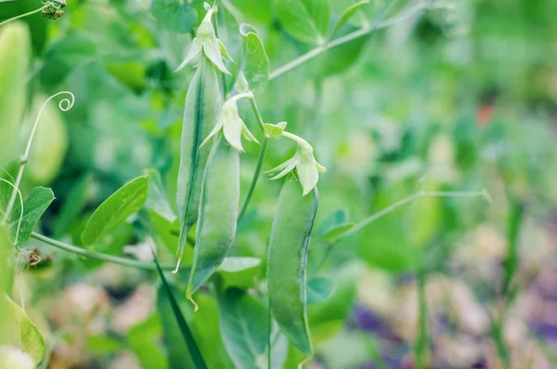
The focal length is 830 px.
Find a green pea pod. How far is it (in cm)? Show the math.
Position in the image: (191, 143)
Edges: (180, 256), (206, 59)
Apparent size = √((206 − 180)² + (256 − 59)²) = 199 px
Real size ≈ 6.0 cm
Distance = focal length × real size / apparent size = 830 × 6.0 / 199 = 25.0 cm
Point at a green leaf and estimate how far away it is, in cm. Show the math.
Position in the image: (254, 59)
Edges: (247, 24), (260, 92)
Apparent size = √((260 − 247)² + (92 − 24)²) = 69 px
Real size ≈ 2.3 cm
Distance = focal length × real size / apparent size = 830 × 2.3 / 69 = 27.7 cm
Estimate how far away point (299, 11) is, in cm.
32.0
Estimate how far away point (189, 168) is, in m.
0.254
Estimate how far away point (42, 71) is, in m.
0.364
